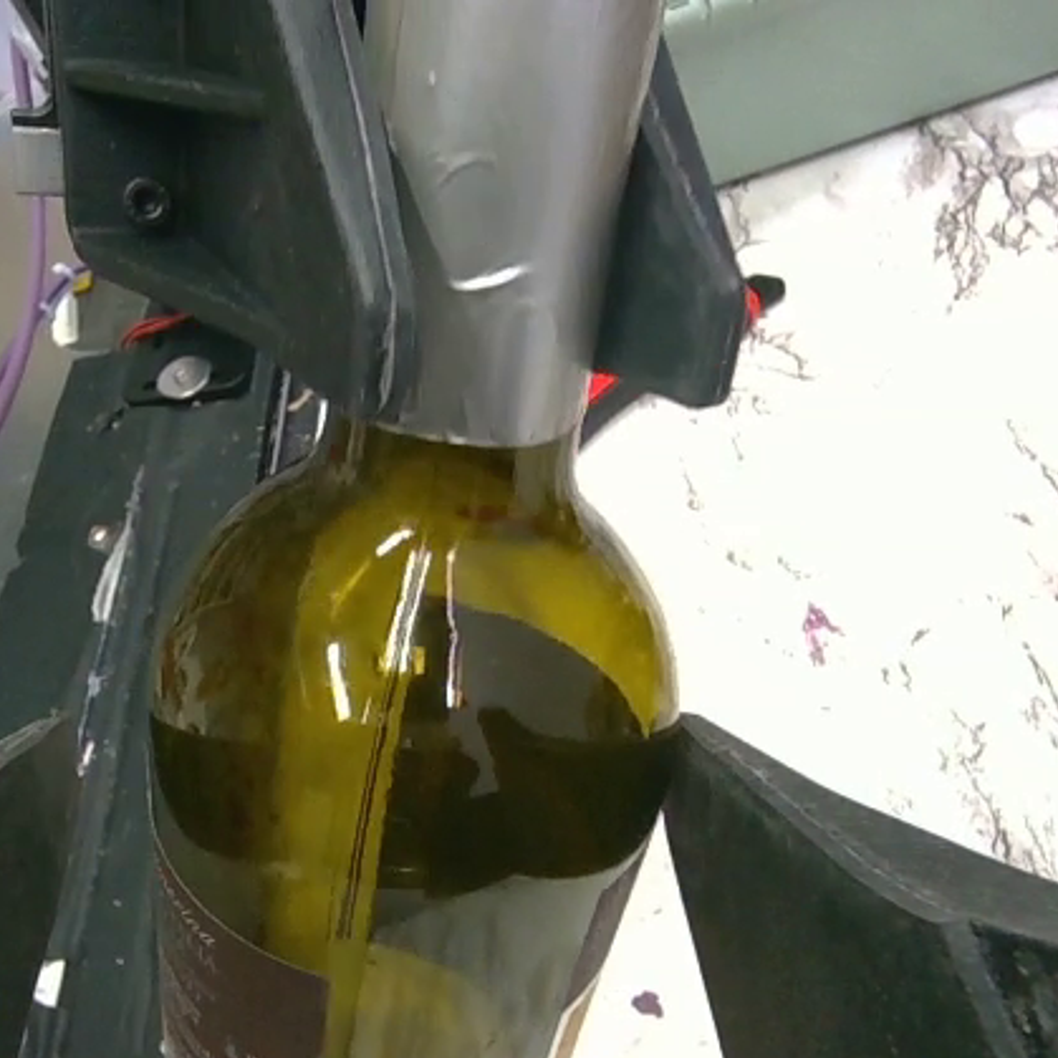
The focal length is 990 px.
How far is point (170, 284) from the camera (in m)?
0.124
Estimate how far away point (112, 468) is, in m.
0.501
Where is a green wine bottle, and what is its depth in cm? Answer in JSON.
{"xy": [415, 688], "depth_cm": 10.6}
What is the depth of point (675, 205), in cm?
9.5
